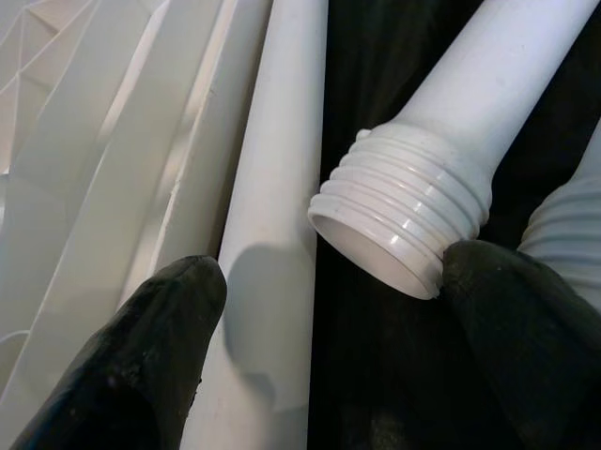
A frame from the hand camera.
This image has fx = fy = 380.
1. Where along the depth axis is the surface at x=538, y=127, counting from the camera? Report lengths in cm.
12.6 cm
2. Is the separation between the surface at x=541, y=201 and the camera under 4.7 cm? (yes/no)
no
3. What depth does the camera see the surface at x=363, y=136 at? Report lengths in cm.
12.2 cm
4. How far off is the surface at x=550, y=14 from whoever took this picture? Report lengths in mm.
119 mm
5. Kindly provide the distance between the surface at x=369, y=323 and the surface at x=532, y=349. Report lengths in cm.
5.9 cm
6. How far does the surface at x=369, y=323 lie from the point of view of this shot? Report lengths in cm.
11.9 cm
